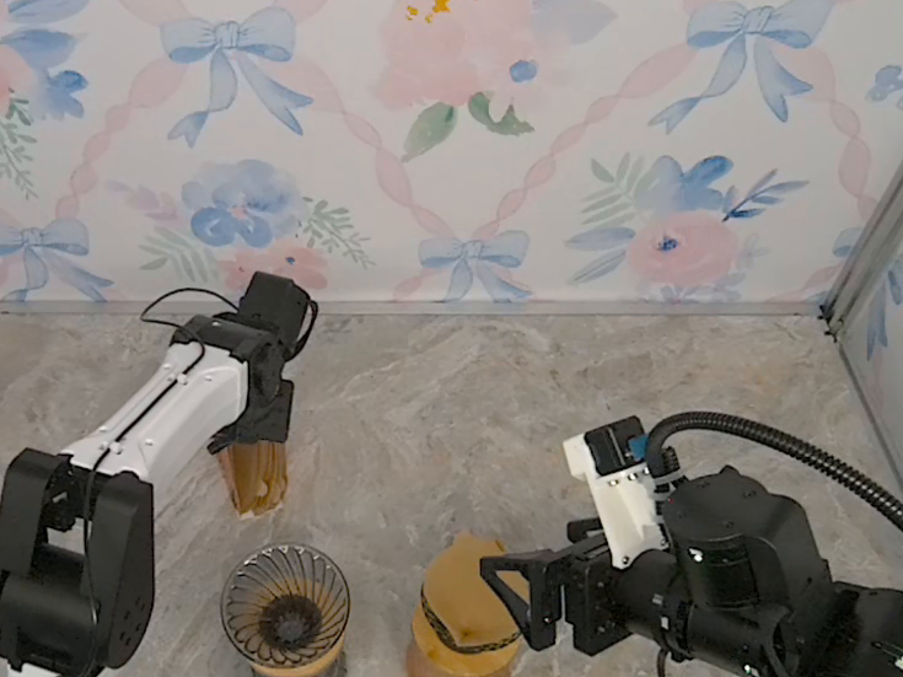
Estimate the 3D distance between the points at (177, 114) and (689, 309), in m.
0.74
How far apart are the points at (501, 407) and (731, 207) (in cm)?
39.3
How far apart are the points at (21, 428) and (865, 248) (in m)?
1.10
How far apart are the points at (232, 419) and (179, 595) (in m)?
0.33
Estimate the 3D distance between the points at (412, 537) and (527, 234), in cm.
44.5
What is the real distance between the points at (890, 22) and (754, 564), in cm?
78.2
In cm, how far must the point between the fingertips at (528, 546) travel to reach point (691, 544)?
20.5
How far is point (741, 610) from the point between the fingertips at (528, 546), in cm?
20.5
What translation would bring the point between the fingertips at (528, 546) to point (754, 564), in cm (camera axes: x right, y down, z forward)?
8.0, -2.2, -20.7
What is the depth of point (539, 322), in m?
1.25
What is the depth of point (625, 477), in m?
0.58
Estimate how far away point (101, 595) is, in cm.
56.4
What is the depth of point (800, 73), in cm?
102.6
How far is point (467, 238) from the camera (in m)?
1.21
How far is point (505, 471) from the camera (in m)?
1.08
